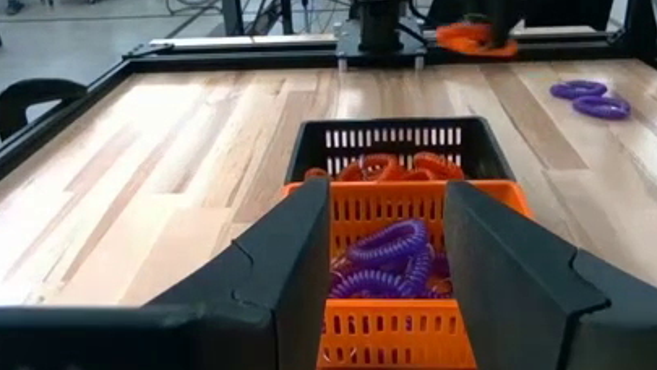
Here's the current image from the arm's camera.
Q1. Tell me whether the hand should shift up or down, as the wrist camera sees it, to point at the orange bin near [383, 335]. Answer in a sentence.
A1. Go down.

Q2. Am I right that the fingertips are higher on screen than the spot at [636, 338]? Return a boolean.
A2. True.

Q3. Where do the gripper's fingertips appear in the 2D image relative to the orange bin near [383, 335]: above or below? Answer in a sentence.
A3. The gripper's fingertips appear above the orange bin near [383, 335] in the 2D image.

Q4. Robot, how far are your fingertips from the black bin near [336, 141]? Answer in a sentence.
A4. It's 35.5 centimetres.

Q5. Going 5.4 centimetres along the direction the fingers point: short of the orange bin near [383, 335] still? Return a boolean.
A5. True

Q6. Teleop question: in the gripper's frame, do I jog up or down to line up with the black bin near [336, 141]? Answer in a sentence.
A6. Move the gripper down.

